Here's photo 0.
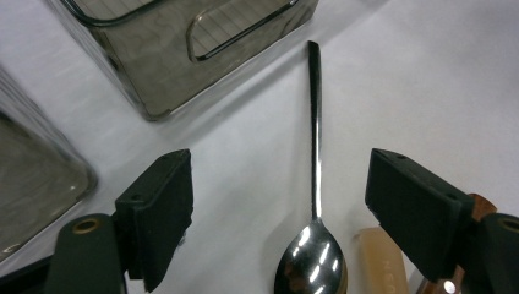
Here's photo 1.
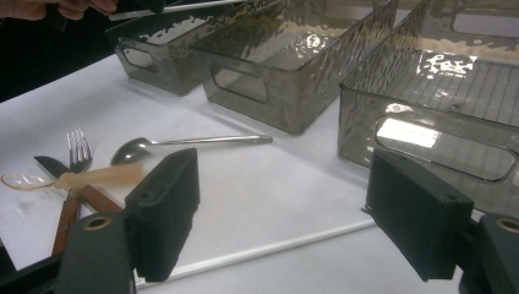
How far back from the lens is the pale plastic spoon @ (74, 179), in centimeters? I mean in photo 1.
25.6 cm
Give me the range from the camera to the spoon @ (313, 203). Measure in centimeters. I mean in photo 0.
15.5 cm
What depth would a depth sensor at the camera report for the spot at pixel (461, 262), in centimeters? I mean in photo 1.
6.6 cm
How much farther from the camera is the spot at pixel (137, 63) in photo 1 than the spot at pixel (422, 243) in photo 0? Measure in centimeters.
32.3 cm
